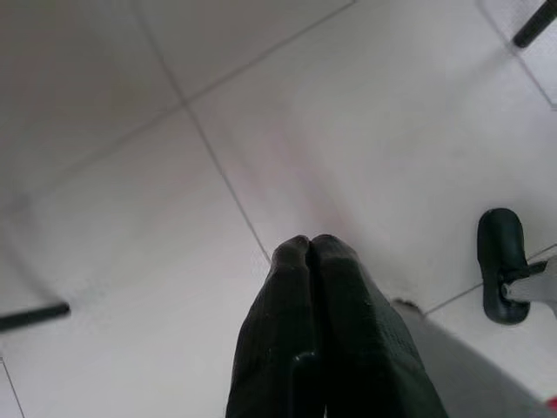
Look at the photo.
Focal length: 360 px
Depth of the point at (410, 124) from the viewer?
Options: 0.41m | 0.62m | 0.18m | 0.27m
0.62m
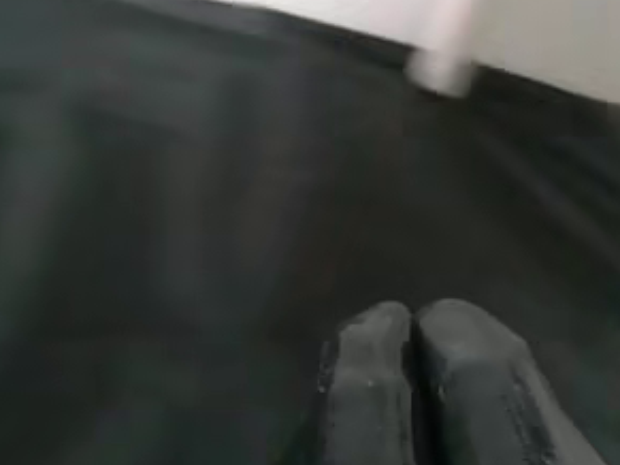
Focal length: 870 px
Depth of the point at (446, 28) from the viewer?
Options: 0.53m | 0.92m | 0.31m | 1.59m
0.53m
